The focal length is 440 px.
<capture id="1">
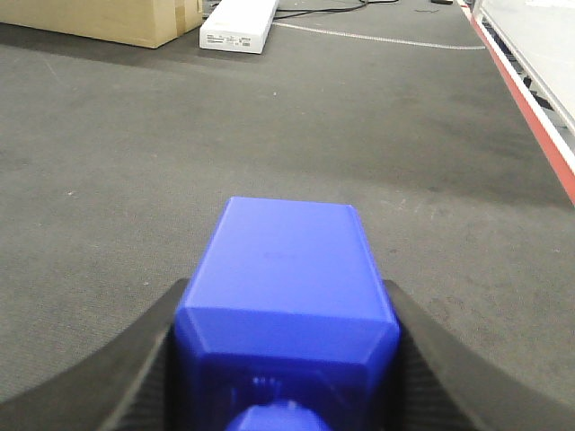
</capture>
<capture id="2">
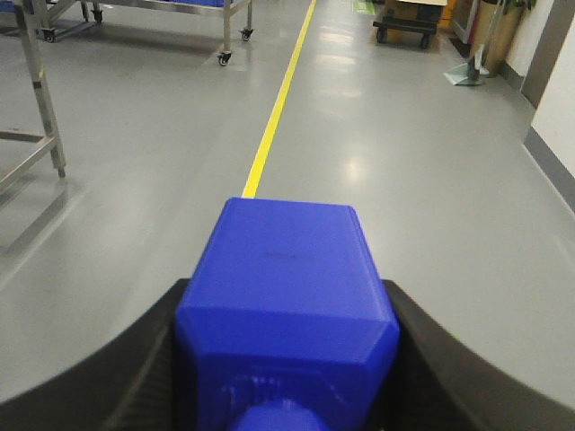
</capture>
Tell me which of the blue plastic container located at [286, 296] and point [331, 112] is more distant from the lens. Point [331, 112].
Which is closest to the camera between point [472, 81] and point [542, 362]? Point [542, 362].
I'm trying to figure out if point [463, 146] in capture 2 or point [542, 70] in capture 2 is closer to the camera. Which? Point [463, 146] in capture 2.
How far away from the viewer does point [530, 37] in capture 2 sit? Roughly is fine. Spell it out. Three hundred twenty-three centimetres.
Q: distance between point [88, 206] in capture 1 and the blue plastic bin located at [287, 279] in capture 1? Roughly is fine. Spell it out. Forty-six centimetres.
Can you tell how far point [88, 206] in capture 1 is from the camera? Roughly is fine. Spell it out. Fifty-one centimetres.
